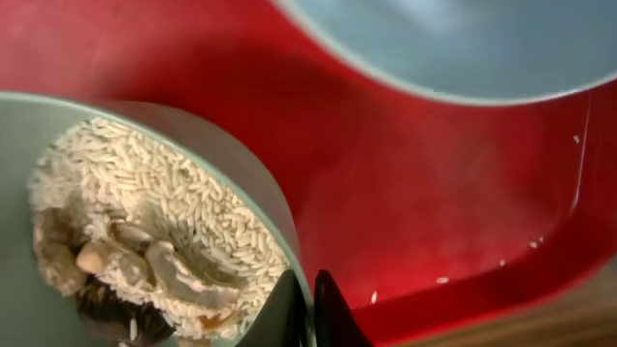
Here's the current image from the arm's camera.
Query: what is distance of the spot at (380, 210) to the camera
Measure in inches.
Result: Its depth is about 5.2 in.
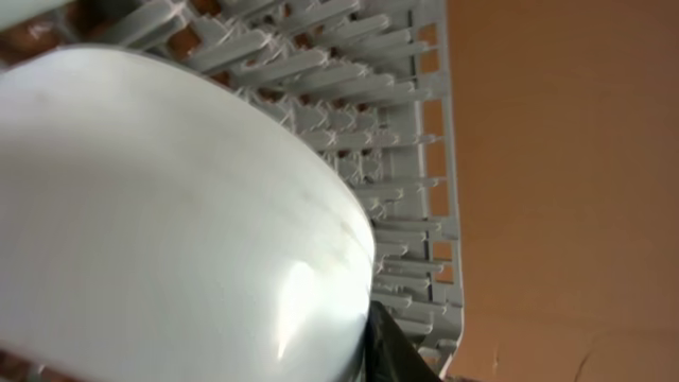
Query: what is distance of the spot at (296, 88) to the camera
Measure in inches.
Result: Its depth is about 12.3 in.
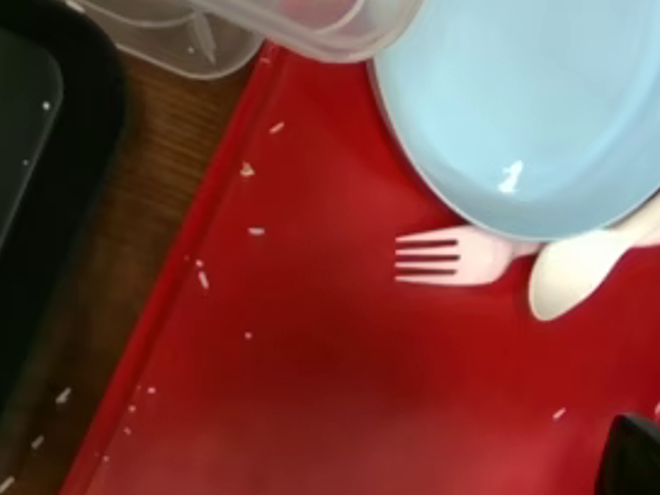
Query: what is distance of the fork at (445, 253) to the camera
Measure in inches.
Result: Its depth is about 12.7 in.
